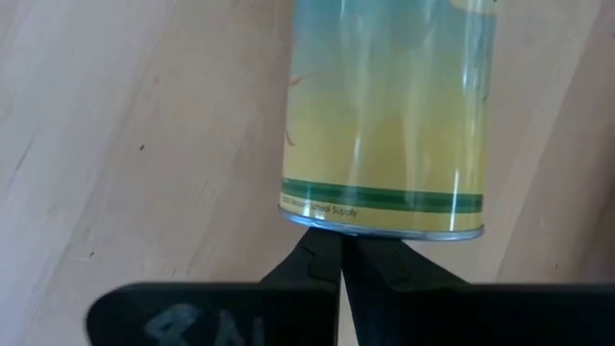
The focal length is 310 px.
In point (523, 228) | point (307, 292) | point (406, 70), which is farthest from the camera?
point (523, 228)

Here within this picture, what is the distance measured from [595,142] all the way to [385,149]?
158 millimetres

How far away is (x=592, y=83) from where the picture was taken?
16.5 cm

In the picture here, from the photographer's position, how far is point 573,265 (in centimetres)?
16.2

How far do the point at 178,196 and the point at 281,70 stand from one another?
70mm

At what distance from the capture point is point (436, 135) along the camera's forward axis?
8.2 centimetres

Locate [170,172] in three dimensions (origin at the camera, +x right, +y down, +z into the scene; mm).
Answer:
(-57, 1, 129)

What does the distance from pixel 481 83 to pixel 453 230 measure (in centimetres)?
4.3

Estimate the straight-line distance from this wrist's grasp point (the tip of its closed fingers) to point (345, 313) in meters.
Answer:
0.058

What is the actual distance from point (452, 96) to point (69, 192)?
0.466 ft

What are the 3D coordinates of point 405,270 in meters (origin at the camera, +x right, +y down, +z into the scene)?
(0.020, 0.020, 0.063)

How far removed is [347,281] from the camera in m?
0.093

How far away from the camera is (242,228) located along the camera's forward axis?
0.441 ft

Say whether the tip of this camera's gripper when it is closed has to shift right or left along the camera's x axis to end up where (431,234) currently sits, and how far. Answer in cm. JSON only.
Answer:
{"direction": "right", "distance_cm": 2.3}

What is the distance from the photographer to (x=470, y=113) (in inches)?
3.33

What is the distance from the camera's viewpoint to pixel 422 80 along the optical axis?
0.263ft

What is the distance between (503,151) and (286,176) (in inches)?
4.78

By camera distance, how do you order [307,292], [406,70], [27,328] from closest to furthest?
[307,292] < [406,70] < [27,328]

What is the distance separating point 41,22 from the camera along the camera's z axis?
0.399 feet

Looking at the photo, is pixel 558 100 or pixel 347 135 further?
pixel 558 100

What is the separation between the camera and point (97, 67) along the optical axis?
0.125 metres

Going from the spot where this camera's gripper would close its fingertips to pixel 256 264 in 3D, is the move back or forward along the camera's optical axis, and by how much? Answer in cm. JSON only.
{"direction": "forward", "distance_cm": 2.6}

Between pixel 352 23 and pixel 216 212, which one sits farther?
pixel 216 212

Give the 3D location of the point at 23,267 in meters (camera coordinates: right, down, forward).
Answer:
(-0.110, 0.038, 0.120)

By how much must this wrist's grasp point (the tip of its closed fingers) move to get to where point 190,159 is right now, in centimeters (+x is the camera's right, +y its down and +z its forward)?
(-5.9, -2.3, 2.2)

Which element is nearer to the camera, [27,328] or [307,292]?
[307,292]

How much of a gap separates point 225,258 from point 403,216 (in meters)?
0.083
